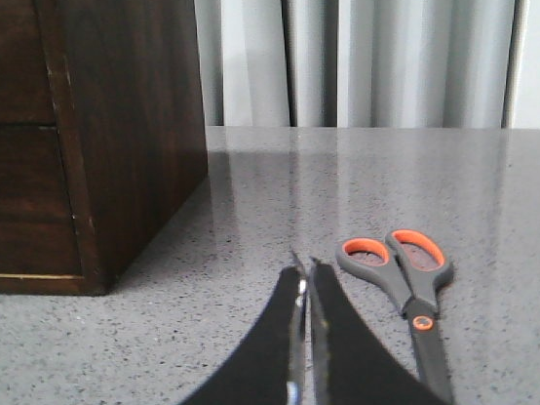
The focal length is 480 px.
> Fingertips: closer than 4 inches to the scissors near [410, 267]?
nope
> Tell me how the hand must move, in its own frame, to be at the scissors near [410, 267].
2.8 inches right / 4.1 inches down / 7.1 inches forward
